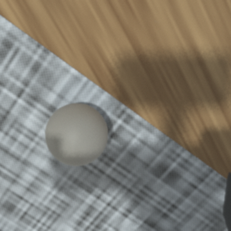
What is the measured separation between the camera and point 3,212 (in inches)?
9.60

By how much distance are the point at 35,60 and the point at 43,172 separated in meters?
0.082

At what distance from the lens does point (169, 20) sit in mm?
199

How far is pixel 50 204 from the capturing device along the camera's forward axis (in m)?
0.241

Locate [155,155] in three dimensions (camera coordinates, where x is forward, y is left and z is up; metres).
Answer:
(0.228, -0.028, -0.029)

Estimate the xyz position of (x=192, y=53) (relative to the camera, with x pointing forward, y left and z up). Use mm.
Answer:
(205, -49, 39)

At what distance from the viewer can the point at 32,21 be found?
0.198 metres

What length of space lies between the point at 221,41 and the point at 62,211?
0.546ft

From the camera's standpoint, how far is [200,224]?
0.247 metres

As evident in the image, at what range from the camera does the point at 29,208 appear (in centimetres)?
24.3

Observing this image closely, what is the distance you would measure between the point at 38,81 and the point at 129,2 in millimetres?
78

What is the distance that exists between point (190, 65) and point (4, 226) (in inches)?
7.34

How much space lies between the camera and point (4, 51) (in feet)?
0.667

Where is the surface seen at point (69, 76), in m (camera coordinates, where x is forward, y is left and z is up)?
(0.209, 0.030, 0.026)

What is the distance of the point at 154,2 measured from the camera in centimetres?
19.5

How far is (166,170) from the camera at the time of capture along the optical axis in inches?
9.12
